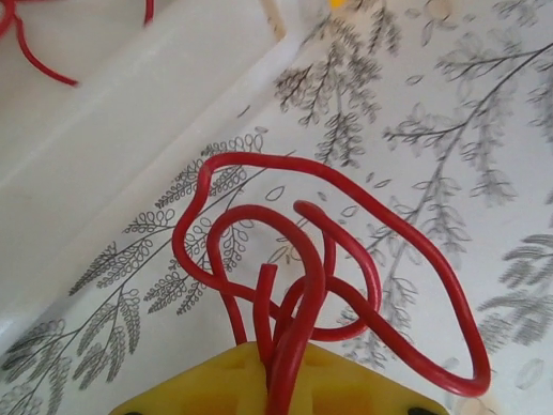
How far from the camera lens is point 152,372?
113 mm

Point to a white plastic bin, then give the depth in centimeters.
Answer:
(103, 169), 7.7 centimeters

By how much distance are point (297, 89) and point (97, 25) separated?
6.3cm

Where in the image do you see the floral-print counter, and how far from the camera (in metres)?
(520, 148), 0.141 metres

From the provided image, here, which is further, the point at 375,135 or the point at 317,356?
the point at 375,135

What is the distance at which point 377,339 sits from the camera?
124 millimetres

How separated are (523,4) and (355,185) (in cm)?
9.7

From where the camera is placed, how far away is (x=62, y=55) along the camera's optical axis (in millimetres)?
120

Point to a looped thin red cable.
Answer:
(290, 356)

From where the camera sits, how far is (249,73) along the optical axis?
0.296ft

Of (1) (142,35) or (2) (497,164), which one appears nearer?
(1) (142,35)

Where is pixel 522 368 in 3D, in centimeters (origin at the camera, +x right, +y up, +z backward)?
(7.7, -5.0, -13.0)

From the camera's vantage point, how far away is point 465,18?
145 millimetres

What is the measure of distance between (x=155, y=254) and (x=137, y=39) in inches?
2.39

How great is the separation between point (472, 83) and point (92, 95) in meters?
0.122

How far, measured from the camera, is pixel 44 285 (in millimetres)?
75

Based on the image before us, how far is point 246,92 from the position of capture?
9.1 cm

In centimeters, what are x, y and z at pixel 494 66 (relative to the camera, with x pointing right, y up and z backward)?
(7.5, 4.8, -14.4)

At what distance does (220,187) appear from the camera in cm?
12.4
